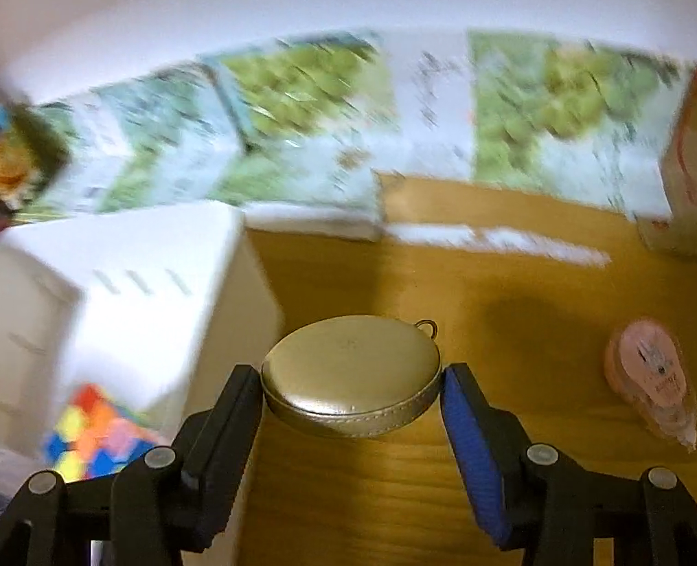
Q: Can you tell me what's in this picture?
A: Two dark gripper fingers hold a shiny gold case over a wooden surface, with a white bin holding a colorful cube on the left, a pink item on the right and a sheet printed with green grapes behind.
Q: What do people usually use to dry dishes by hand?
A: A dish towel
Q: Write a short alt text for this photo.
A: A gripper holds a round gold case above a wooden surface beside a white bin.
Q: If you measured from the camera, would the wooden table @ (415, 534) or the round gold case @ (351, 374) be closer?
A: That would be the round gold case.
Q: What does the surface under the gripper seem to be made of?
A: Wood
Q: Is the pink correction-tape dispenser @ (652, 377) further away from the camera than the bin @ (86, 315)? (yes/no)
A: no
